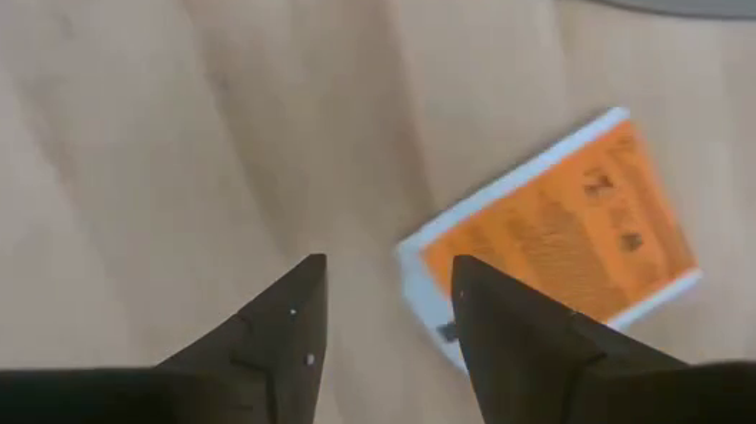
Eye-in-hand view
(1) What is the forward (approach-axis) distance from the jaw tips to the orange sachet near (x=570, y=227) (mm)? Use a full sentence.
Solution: For the fingertips to be even with the orange sachet near (x=570, y=227), the arm must advance 31 mm.
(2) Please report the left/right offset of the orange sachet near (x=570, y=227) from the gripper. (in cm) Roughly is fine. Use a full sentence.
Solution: Measured sideways from the fingers, the position of the orange sachet near (x=570, y=227) is 5 cm to the right.
